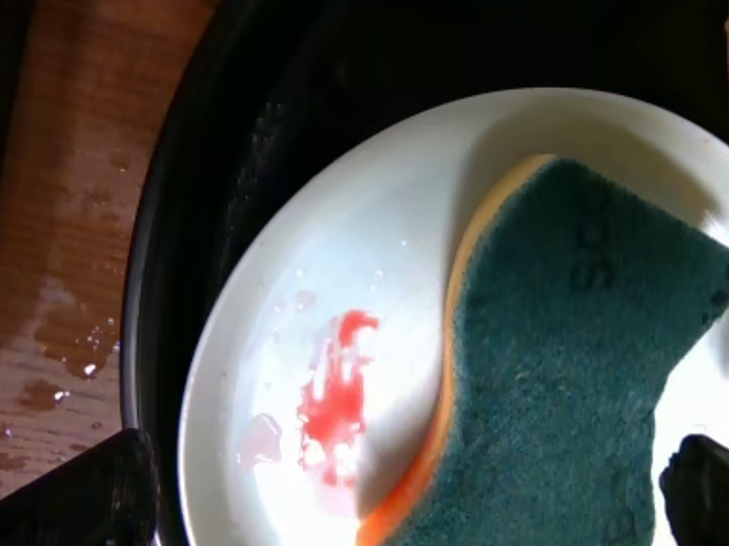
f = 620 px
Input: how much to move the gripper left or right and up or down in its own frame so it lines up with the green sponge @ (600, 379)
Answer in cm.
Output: 4.7 cm to the right; 2.4 cm down.
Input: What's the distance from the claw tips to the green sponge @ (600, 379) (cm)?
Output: About 7.4 cm.
